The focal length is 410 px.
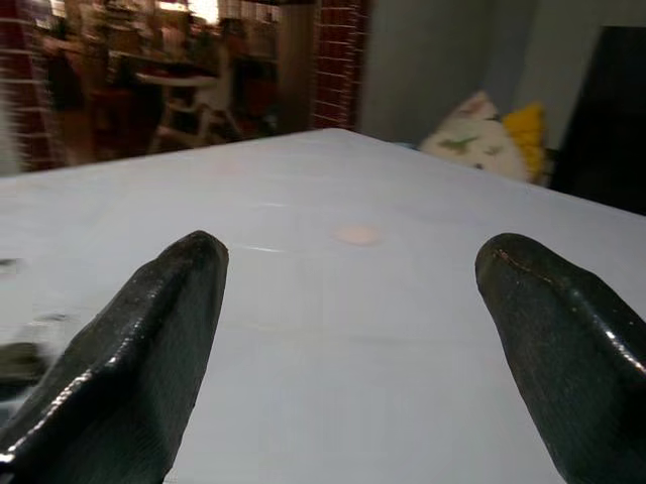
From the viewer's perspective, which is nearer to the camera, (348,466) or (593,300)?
(593,300)

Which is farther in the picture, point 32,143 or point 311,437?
point 32,143

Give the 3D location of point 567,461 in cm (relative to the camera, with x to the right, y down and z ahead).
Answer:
(4.1, 3.8, 6.9)

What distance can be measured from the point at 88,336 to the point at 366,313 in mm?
256

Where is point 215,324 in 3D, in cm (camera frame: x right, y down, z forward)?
(-2.5, 2.0, 9.4)

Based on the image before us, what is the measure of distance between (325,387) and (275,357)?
3.8 cm

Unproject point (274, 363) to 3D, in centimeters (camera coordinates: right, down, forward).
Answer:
(-3.0, 7.7, 24.9)

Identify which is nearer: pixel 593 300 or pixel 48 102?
pixel 593 300

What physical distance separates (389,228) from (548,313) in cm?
37.5

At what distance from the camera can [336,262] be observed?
369 mm

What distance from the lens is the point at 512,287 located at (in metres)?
0.086

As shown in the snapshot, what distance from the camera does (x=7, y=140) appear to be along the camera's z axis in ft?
2.699

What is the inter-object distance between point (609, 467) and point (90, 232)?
0.422m

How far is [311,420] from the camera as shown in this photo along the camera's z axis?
0.213 meters

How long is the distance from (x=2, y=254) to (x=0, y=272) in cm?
3.4

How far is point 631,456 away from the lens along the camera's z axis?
5.9cm

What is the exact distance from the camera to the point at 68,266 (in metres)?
0.331

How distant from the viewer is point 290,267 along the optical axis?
0.355 m

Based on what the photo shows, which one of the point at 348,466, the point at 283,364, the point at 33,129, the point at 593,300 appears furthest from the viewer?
the point at 33,129

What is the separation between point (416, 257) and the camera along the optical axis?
39.0cm

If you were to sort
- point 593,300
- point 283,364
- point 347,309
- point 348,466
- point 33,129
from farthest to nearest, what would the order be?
point 33,129 → point 347,309 → point 283,364 → point 348,466 → point 593,300

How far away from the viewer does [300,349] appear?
262 mm
